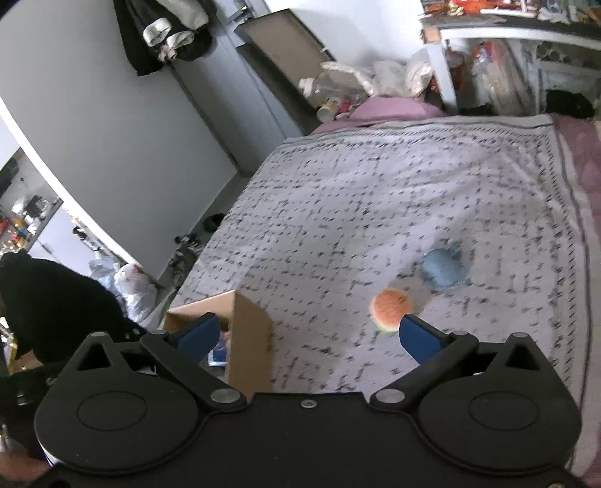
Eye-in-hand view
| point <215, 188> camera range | 67 in |
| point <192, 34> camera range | 36 in |
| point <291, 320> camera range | 16 in |
